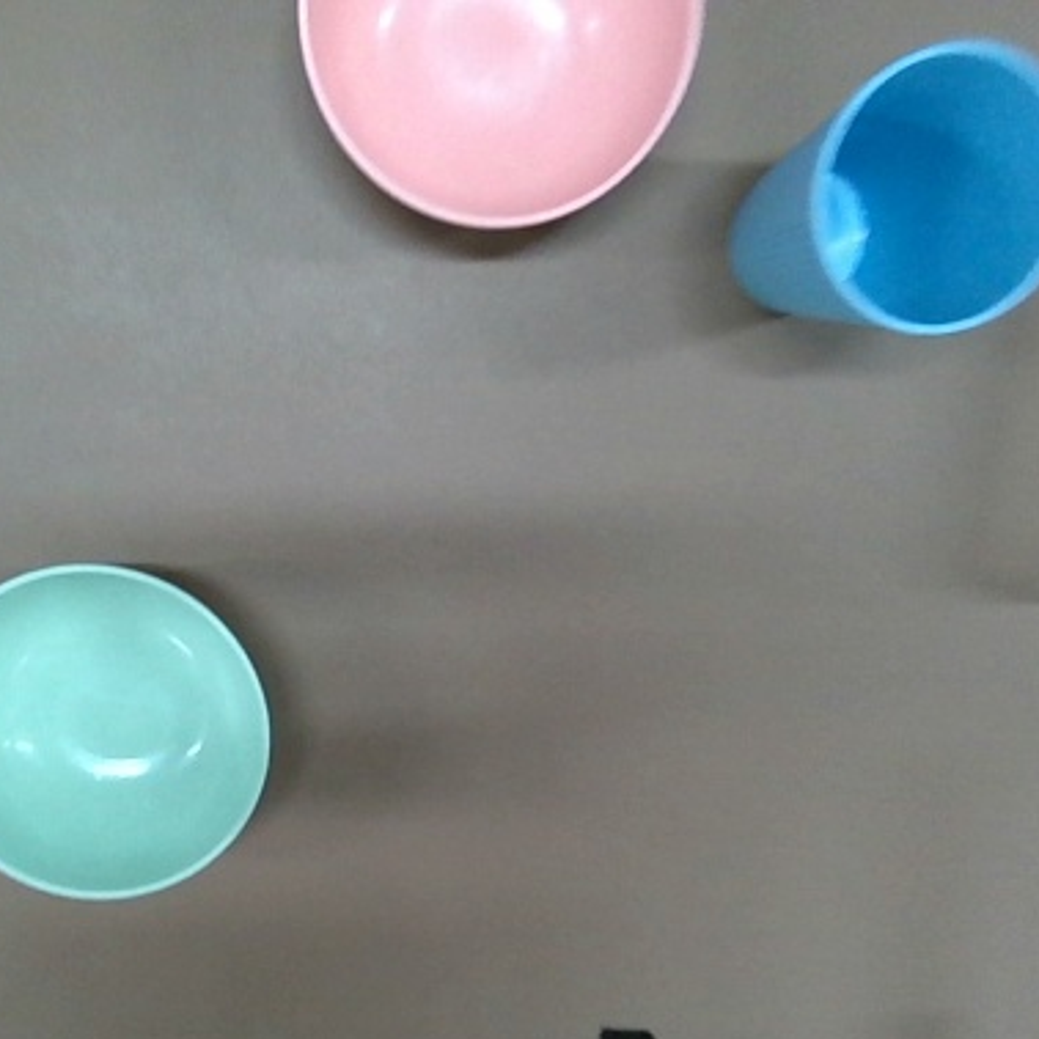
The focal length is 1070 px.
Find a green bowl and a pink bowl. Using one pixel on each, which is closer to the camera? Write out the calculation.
Green bowl: at (92, 707), depth ~ 45.4 cm
Pink bowl: at (496, 111), depth ~ 39.9 cm
Comparison: 39.9 < 45.4
Answer: pink bowl
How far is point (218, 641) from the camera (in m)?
0.43
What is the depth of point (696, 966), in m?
0.50
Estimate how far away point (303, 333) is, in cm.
42.5
